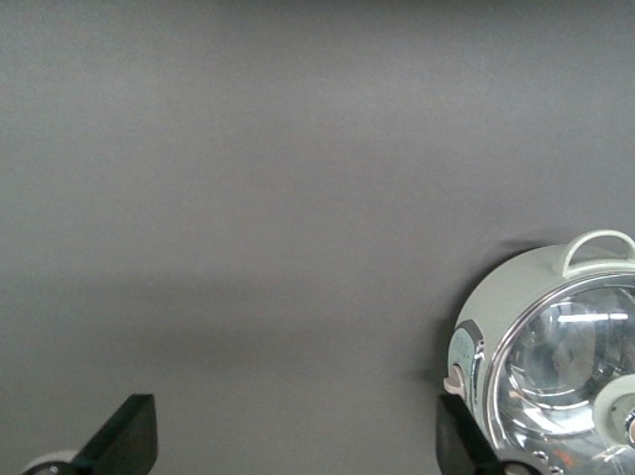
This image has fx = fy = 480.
1. Looking at this photo, what's the depth of the pot seen at (513,315)?
The camera is 0.443 meters from the pot seen at (513,315).
2. Can you tell how far the dark table seen at (290,191) is from the camera?
The depth is 0.544 meters.
3. I'd like the distance from the camera to the spot at pixel (620,30).
The depth is 0.509 meters.
4. What's the distance from my viewpoint to the spot at pixel (470,107)?
0.525 meters, roughly.
